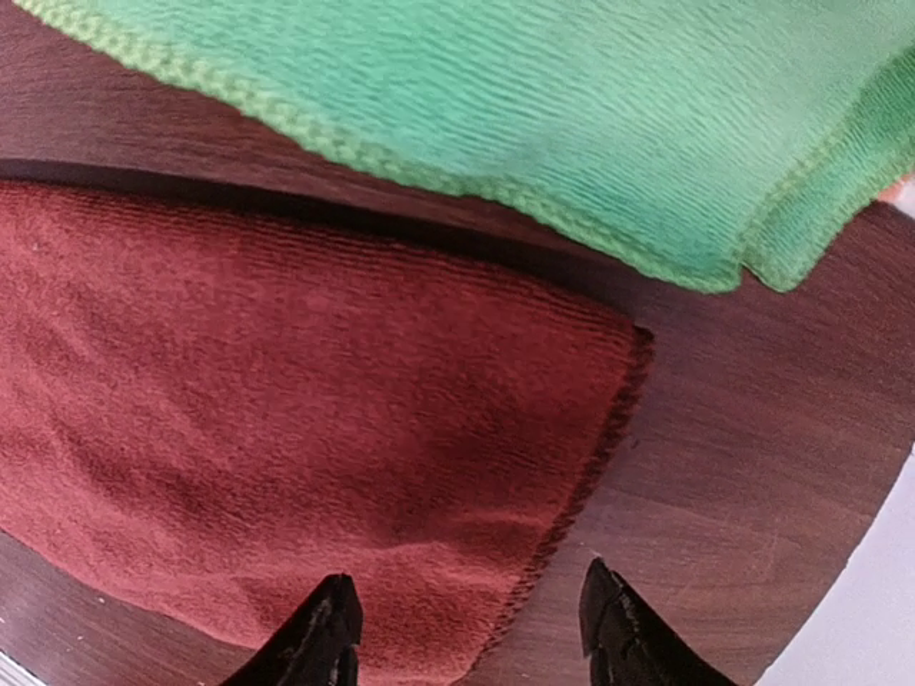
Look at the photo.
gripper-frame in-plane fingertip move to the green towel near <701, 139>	Right 3.5 cm, up 8.9 cm
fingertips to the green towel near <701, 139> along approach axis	0.9 cm
